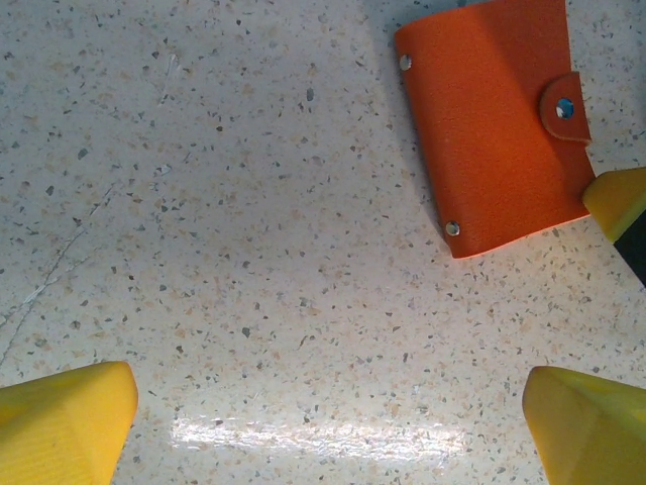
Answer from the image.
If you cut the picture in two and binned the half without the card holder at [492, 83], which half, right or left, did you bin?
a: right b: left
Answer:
b
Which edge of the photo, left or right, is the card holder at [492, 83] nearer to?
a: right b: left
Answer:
a
